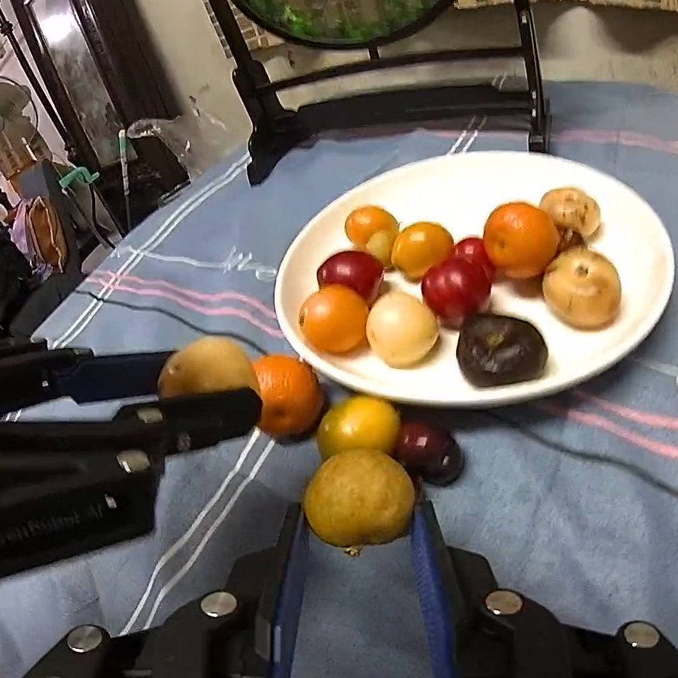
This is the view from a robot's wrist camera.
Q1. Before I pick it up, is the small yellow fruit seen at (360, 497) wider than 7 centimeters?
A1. no

